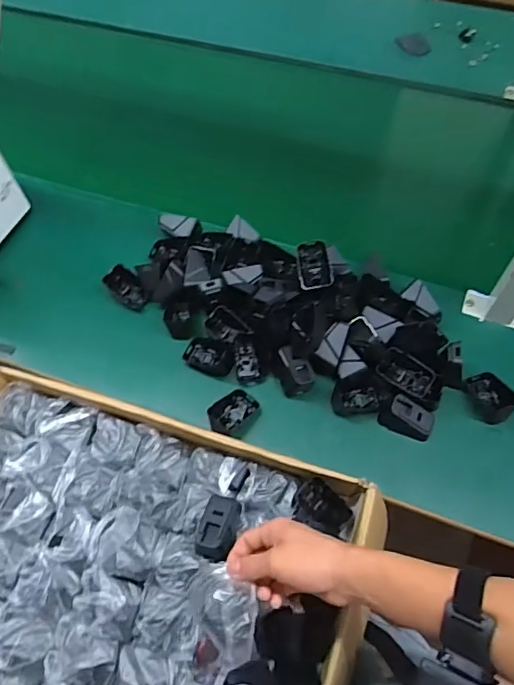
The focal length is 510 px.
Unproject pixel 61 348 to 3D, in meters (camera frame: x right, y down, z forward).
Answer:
(-0.395, 0.011, 1.023)

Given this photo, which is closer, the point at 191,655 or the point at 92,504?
the point at 191,655

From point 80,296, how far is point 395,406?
66.0 centimetres

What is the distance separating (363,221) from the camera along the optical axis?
2.407 meters

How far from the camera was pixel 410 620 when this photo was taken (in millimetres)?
408

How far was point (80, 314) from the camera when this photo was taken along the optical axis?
1022 mm

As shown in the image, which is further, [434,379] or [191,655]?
[434,379]

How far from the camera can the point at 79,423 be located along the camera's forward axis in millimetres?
699

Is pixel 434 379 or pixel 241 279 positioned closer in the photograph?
pixel 434 379

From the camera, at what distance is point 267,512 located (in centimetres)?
62.1

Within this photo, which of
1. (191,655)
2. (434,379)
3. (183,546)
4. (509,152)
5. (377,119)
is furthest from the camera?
(377,119)

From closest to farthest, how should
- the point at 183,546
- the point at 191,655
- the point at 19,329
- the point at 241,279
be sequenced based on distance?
the point at 191,655 < the point at 183,546 < the point at 241,279 < the point at 19,329

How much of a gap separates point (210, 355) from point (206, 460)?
0.554 ft

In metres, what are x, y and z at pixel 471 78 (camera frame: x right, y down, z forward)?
(0.450, -0.554, 1.063)

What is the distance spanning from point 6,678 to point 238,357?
0.466m

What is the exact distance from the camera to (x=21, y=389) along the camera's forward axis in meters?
0.723

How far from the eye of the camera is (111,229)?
1.003m

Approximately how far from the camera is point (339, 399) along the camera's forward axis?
68.7 centimetres

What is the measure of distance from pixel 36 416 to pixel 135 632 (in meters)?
0.312

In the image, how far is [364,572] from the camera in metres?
0.435

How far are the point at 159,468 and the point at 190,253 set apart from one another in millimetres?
336

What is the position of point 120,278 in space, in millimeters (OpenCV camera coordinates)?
(-222, -105, 826)

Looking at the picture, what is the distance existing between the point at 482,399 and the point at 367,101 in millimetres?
1698
